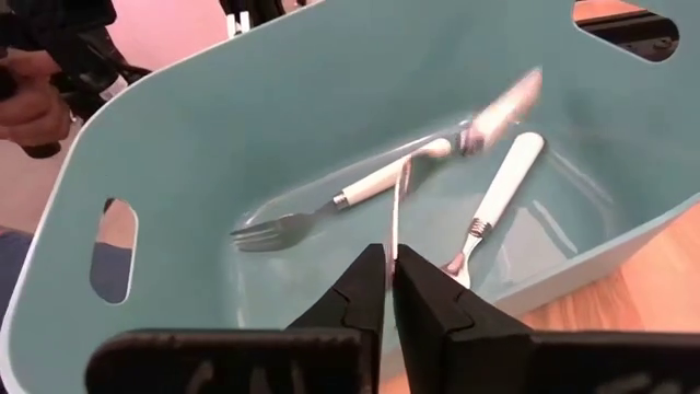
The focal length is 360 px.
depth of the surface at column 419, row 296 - 7.5 centimeters
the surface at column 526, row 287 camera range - 11.4 centimeters
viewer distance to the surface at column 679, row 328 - 15.8 centimeters
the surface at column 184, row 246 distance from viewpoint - 21.0 centimeters
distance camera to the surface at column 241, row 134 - 23.0 centimeters
